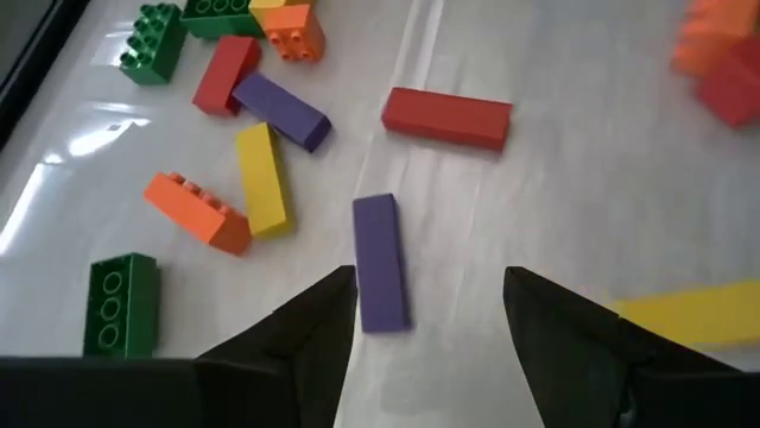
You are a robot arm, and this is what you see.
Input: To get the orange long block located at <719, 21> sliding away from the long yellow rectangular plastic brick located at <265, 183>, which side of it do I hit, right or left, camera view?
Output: left
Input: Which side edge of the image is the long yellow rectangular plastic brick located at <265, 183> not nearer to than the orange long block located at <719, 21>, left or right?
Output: right
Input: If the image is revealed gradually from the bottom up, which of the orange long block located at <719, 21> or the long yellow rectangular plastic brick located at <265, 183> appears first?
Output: the long yellow rectangular plastic brick
